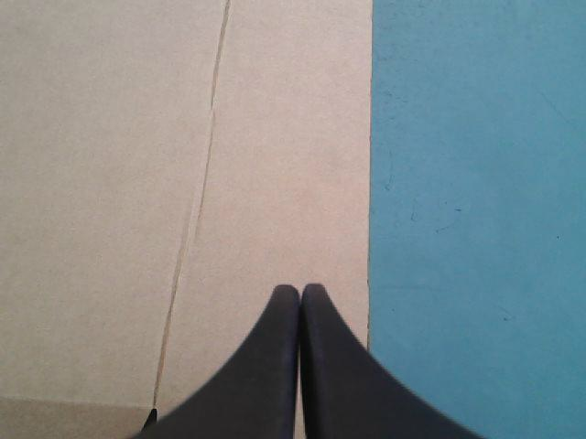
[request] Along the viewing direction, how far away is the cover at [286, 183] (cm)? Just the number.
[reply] 27
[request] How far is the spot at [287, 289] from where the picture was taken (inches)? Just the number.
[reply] 4
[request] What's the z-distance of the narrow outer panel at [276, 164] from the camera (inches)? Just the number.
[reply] 11
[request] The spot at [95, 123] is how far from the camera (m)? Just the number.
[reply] 0.27
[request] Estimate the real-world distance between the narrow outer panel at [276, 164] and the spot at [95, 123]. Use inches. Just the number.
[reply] 4
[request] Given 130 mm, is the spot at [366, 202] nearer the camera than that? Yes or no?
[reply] no
